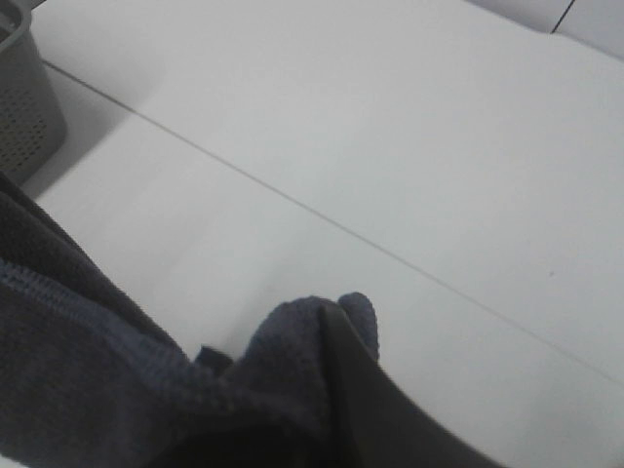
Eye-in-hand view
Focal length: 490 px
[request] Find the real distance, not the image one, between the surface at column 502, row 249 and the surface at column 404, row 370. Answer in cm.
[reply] 22.0 cm
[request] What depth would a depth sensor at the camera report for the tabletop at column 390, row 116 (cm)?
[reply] 74.4 cm
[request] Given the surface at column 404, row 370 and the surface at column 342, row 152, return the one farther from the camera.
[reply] the surface at column 342, row 152
